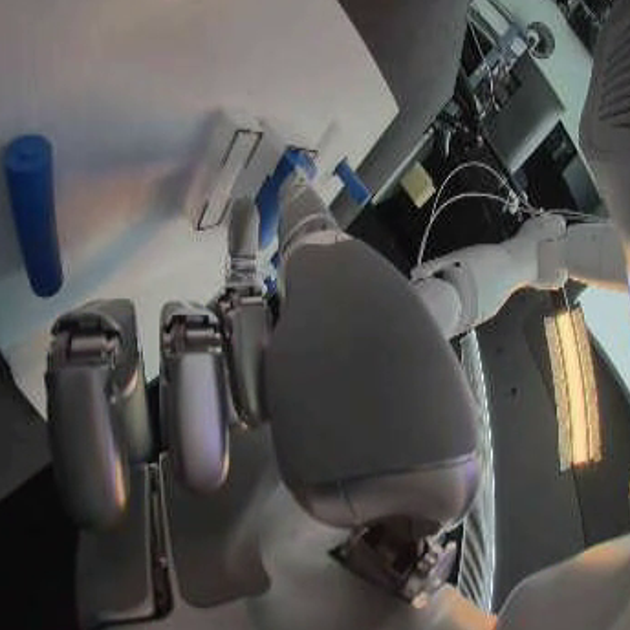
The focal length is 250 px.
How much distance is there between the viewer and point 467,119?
0.564 m

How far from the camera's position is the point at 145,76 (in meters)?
0.051

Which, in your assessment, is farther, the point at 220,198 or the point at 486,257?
the point at 486,257

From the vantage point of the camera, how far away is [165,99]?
0.210ft

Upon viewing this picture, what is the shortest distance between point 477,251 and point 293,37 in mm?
420

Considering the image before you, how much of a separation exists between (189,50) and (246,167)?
0.201 feet

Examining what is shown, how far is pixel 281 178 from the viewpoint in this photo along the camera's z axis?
0.432 feet

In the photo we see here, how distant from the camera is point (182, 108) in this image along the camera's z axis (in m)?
0.073

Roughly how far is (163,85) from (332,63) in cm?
10.5

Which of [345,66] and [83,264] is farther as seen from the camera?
[345,66]

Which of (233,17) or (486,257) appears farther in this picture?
(486,257)

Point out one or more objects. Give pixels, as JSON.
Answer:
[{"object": "blue cylinder", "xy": [32, 215]}]

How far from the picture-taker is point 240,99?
0.304 feet

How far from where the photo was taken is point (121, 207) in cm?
8.2

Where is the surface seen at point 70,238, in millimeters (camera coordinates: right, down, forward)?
(-100, -22, 67)

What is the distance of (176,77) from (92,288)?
0.099 metres

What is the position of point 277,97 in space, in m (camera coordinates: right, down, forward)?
(-0.018, -0.093, 0.110)

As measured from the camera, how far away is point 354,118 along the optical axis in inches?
7.81
